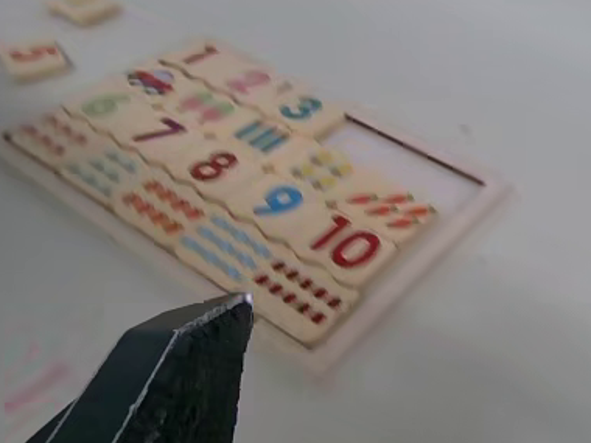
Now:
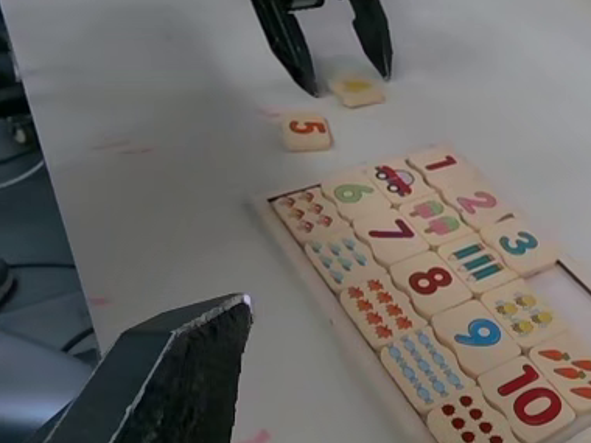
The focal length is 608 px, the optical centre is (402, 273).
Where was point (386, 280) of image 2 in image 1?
[164, 179]
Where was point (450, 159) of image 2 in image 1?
[210, 49]
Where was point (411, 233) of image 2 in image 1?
[182, 128]
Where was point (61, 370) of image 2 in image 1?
out of view
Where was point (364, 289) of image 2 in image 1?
[141, 194]
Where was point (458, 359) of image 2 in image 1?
[261, 231]
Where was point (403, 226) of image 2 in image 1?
[171, 123]
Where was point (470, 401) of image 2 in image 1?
[284, 266]
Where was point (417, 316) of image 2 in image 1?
[208, 203]
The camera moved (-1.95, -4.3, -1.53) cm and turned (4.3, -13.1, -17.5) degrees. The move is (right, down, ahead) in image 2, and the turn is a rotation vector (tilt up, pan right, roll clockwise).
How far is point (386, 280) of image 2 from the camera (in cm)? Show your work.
Match in image 1: (164, 179)
Lens distortion: small
Corrected for the turn = (164, 179) rotated by (-4.3, 13.1, 17.5) degrees = (343, 186)
Disparity in y = 186 − 280 = -94 px
Pixels from centre = 186 − 273 = -87 px
Depth = (focal length × move down − pixels from centre × move ahead) / disparity = (608 × (-4.3) − (-87) × (-1.53)) / (-94) = (-2614.4 − 133.11) / (-94) = -2747.51 / (-94) = 29.2 cm
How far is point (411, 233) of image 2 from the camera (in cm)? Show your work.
Match in image 1: (182, 128)
Lens distortion: small
Corrected for the turn = (182, 128) rotated by (-4.3, 13.1, 17.5) degrees = (373, 145)
Disparity in y = 145 − 233 = -88 px
Pixels from centre = 145 − 273 = -128 px
Depth = (focal length × move down − pixels from centre × move ahead) / disparity = (608 × (-4.3) − (-128) × (-1.53)) / (-88) = (-2614.4 − 195.84) / (-88) = -2810.24 / (-88) = 31.9 cm
